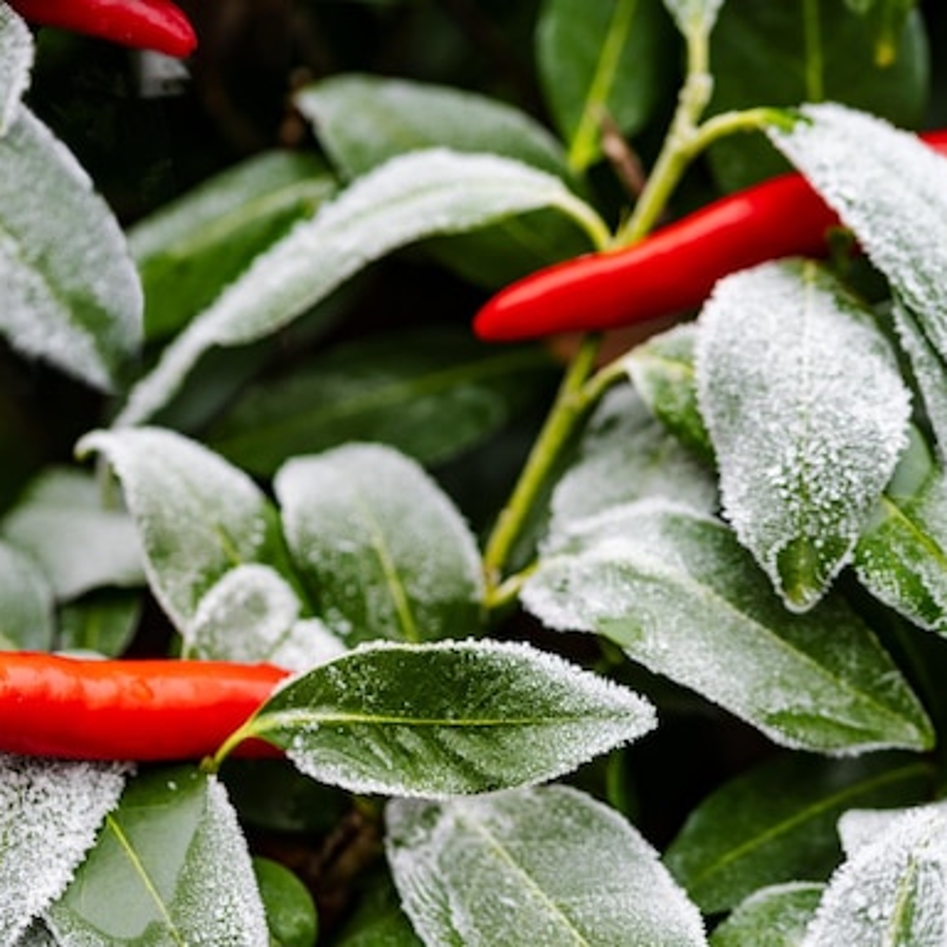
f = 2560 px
The range from the camera to the red chili pepper near (716, 247) is 45.7 cm.
The direct distance between the waxy green leaf near (726, 630) and the frost-covered leaf near (353, 245) works out to 10.0 cm.
The distance separating the spot at pixel (255, 607) and the red chili pepper near (716, 247) is roughly 10.4 cm.
Measured from the camera, the waxy green leaf near (726, 630) is 42.3 cm away.
Between the spot at pixel (334, 856) and the spot at pixel (561, 70), the distance is 17.5 cm.
